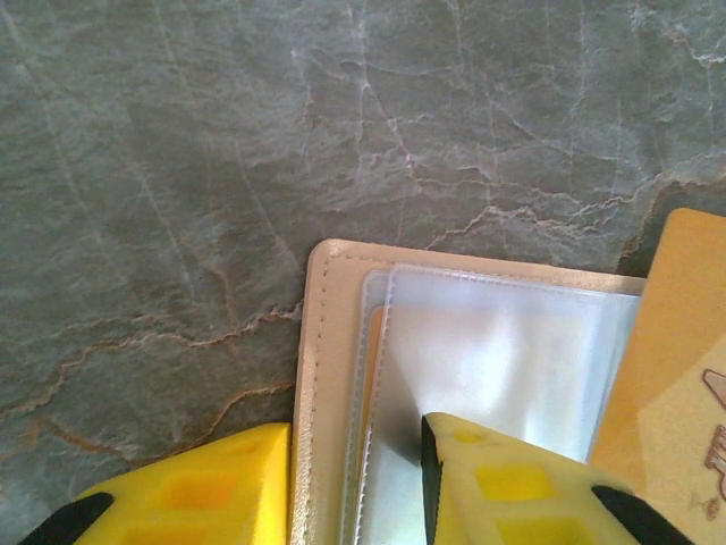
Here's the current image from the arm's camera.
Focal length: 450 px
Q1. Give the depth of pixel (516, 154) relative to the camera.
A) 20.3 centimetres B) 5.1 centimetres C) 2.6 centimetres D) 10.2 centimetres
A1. D

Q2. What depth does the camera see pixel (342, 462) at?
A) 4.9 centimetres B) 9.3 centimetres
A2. B

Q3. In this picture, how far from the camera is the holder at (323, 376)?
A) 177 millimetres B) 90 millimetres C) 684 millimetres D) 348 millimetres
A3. B

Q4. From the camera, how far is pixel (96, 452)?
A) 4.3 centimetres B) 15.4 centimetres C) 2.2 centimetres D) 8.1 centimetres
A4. D

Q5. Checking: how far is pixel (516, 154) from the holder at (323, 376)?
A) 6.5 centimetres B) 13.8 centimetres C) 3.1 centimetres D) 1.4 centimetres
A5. A

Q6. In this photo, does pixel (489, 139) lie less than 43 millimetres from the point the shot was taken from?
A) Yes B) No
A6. B

